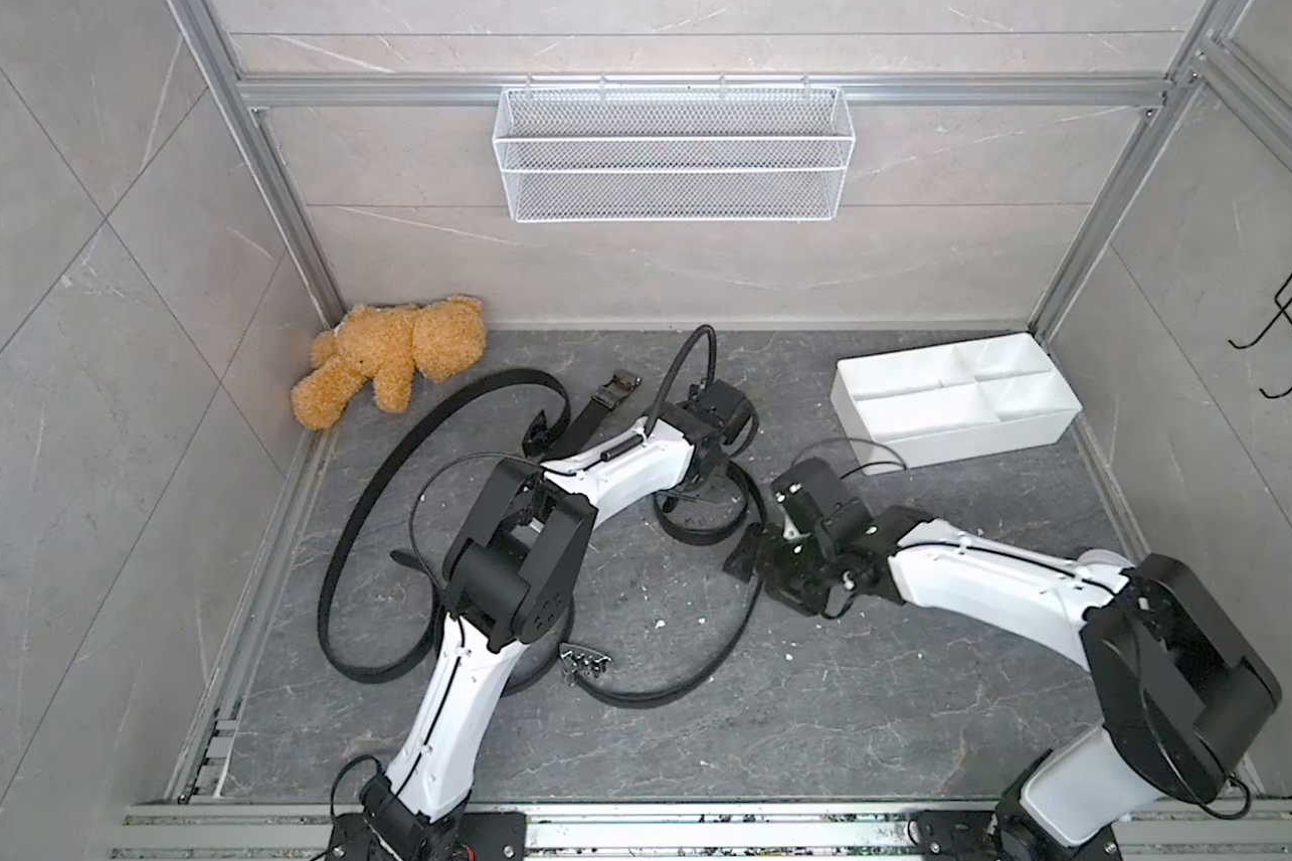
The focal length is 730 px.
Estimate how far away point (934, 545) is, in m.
0.612
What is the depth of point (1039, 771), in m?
0.641
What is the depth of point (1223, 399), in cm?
91.5
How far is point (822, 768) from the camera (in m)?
0.807
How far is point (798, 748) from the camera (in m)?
0.821
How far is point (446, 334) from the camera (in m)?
1.081
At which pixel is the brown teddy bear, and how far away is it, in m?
(436, 339), 1.081 m
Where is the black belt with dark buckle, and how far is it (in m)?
(556, 436), 1.073 m
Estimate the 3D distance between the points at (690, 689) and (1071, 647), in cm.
46.1
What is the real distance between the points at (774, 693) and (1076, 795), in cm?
33.8
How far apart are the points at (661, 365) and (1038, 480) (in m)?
0.584
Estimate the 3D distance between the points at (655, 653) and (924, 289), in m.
0.739
